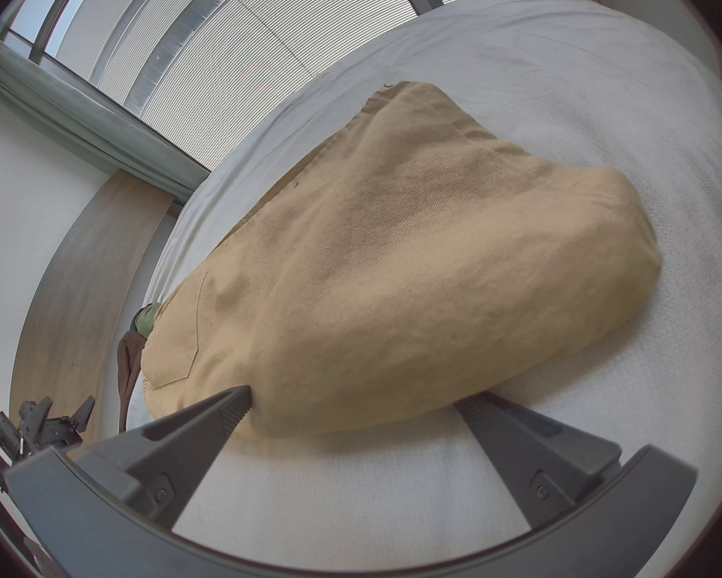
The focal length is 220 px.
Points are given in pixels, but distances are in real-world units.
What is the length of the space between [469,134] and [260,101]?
112.9 cm

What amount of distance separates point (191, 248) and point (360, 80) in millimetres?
488

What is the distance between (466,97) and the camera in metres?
0.129

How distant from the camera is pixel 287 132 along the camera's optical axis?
33.7cm

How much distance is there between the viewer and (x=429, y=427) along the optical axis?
75 millimetres

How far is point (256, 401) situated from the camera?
3.34 inches

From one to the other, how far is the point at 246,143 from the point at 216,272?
30.02 inches

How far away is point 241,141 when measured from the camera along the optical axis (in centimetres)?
77.3

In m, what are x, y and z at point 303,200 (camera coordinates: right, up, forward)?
(-0.042, 0.065, 0.149)

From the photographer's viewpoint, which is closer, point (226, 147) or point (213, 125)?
point (213, 125)

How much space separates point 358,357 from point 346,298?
0.020 metres

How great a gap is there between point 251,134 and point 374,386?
3.306 feet

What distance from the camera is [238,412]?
7.7 cm

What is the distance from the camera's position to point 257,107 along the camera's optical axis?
0.745 m

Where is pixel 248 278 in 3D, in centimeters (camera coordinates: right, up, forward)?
(-8.3, 0.8, 14.7)

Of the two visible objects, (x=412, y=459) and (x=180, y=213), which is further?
(x=180, y=213)

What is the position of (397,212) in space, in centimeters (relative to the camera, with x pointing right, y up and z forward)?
(1.5, 3.0, 8.2)

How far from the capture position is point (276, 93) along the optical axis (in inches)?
28.03

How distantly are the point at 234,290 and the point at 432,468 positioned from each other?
0.538 feet

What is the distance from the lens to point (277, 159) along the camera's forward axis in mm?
293

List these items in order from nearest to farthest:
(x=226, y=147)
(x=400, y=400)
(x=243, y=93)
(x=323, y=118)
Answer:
(x=400, y=400)
(x=323, y=118)
(x=243, y=93)
(x=226, y=147)

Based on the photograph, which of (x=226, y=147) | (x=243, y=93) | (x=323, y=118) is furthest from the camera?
(x=226, y=147)
